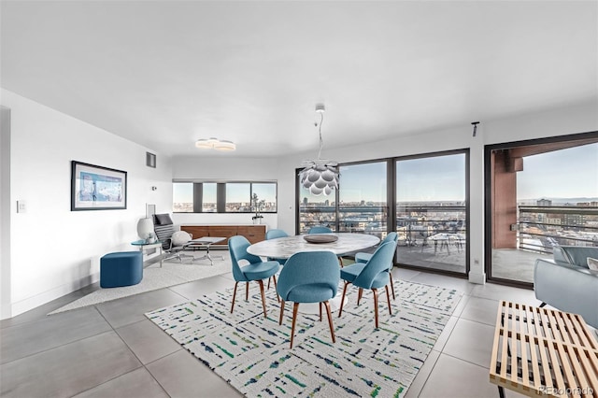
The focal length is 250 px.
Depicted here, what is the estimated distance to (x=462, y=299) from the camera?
338 cm

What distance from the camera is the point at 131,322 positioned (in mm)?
2740

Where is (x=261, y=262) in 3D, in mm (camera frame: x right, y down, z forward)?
(-509, 849, 3426)

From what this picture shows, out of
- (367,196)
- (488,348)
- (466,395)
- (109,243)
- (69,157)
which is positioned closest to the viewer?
(466,395)

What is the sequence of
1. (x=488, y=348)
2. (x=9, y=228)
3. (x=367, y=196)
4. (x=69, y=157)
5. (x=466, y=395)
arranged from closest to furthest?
(x=466, y=395) → (x=488, y=348) → (x=9, y=228) → (x=69, y=157) → (x=367, y=196)

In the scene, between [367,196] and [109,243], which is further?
[367,196]

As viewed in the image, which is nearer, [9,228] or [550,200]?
[9,228]

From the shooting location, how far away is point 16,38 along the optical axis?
1935mm

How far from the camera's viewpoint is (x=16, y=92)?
2916 mm

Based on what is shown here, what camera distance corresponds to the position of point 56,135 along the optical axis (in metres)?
3.48

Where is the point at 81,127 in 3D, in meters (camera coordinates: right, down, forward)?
(-3.34, -1.10, 3.91)

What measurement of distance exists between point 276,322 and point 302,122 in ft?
9.30

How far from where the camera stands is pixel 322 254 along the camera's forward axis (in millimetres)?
2229

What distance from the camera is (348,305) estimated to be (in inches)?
123

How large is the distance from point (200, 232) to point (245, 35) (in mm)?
5803

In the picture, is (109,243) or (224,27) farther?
(109,243)

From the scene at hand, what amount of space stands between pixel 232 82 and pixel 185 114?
1330 millimetres

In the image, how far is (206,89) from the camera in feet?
9.19

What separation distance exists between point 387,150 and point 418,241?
1911mm

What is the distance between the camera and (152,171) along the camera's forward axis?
6035 mm

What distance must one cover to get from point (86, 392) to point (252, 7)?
2.78m

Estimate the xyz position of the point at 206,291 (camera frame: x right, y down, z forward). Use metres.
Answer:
(-1.37, 1.35, 3.74)

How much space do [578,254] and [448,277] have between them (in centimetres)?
179
